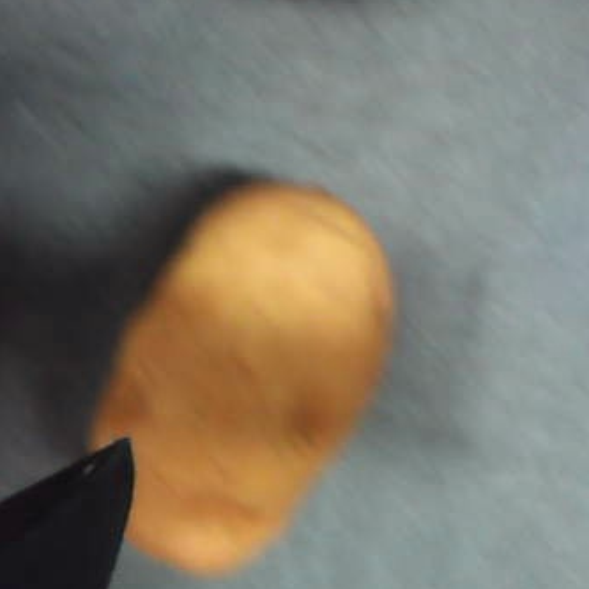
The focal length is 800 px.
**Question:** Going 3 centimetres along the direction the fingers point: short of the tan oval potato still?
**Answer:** Yes

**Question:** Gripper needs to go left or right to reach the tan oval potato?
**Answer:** I'm going with left.

